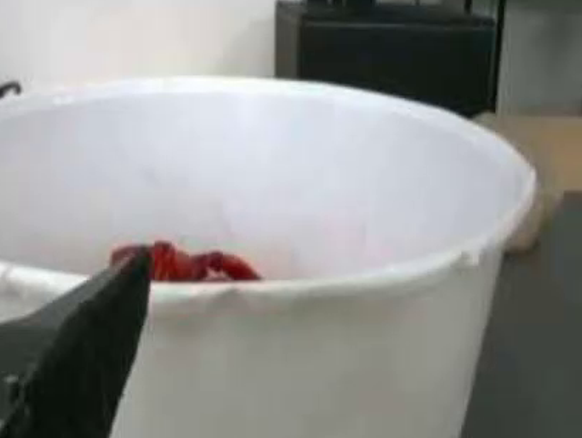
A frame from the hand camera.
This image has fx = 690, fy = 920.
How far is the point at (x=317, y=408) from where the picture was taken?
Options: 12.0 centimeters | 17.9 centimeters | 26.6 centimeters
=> 17.9 centimeters
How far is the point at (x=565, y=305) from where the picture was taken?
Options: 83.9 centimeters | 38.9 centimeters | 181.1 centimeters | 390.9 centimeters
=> 38.9 centimeters
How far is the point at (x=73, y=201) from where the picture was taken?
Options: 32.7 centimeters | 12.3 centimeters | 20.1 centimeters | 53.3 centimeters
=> 32.7 centimeters
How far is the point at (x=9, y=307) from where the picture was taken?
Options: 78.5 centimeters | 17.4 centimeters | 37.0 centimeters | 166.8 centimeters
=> 17.4 centimeters
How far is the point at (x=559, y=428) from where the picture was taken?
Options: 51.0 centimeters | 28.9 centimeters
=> 28.9 centimeters
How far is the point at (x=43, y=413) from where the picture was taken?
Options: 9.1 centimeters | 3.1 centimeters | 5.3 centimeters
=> 9.1 centimeters
